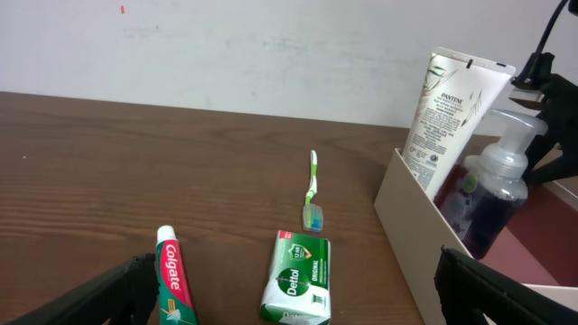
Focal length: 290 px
### Working up from the photo's lower edge, would the toothpaste tube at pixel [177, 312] be met sooner than the spray bottle at pixel [486, 198]?
Yes

### If the next step is grabbing the spray bottle at pixel [486, 198], which way, left or right in the camera image, should the gripper head?
Right

### Switching this landscape shot to portrait by rotating it 90 degrees to the left, is the toothpaste tube above or below the spray bottle at pixel [486, 198]?
Below

### Want the toothpaste tube farther from the image centre? Push it from which side, right or left?
Right

### Ranking the objects by how close they appear to the image's bottom edge, closest first, does the toothpaste tube rank above the spray bottle at pixel [486, 198]?
Yes

